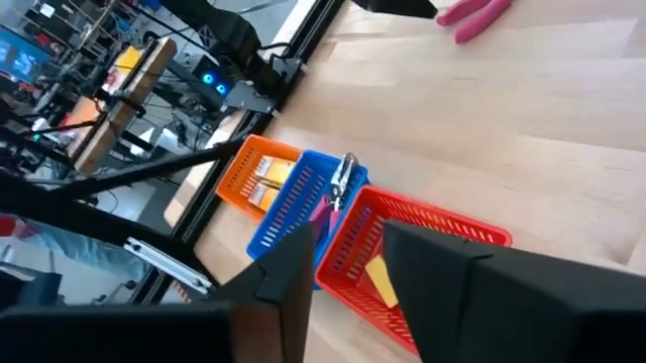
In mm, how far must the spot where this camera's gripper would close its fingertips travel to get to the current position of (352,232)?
240

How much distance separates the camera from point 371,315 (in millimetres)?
280

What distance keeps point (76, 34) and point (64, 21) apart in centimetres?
16.6

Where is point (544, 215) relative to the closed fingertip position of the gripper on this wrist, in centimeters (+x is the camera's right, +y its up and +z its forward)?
(18.2, -1.2, 17.2)

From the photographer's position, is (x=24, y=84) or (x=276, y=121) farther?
(x=24, y=84)

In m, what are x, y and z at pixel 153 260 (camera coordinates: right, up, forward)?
(-0.265, -0.128, 0.518)

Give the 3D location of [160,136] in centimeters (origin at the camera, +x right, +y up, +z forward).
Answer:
(-139.0, 37.5, 283.9)

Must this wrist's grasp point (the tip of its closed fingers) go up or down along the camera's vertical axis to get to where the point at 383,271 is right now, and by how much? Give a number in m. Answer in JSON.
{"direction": "down", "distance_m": 0.076}

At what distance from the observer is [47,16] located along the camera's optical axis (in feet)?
12.529

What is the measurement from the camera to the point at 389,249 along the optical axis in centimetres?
10.2

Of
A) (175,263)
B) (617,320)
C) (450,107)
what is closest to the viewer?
(617,320)

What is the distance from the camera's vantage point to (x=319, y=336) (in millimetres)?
360

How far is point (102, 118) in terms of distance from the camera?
155.9cm

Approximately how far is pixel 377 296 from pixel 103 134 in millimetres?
1609

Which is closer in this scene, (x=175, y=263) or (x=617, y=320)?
(x=617, y=320)

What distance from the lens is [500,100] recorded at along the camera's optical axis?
35.6 cm

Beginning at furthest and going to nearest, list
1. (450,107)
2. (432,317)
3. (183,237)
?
(183,237), (450,107), (432,317)

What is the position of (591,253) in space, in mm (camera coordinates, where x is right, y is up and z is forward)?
(208, -57, 250)

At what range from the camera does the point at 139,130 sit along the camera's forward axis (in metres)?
3.174

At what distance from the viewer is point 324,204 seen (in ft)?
1.237

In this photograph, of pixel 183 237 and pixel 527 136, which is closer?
pixel 527 136

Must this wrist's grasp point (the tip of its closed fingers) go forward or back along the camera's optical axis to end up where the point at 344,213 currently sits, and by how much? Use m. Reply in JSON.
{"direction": "forward", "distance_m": 0.238}

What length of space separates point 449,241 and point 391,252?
0.025 m

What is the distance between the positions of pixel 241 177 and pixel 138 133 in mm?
3107

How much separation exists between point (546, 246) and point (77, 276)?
336.9 centimetres

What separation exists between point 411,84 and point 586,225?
0.268m

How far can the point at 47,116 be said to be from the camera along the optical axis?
1.966m
